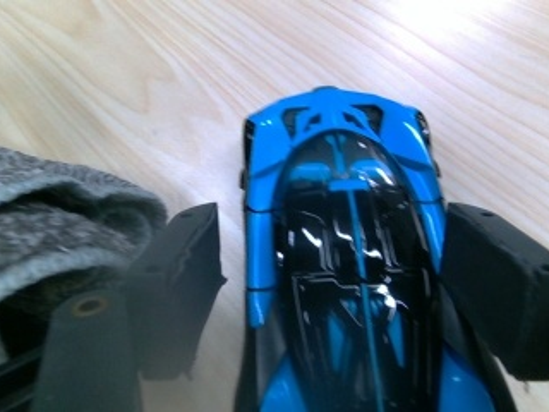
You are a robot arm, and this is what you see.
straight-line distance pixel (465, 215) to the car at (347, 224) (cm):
2.9
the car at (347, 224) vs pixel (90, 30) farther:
pixel (90, 30)
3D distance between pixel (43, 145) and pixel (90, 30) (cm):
8.3
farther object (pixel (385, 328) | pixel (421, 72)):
pixel (421, 72)
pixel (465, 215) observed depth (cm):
8.2
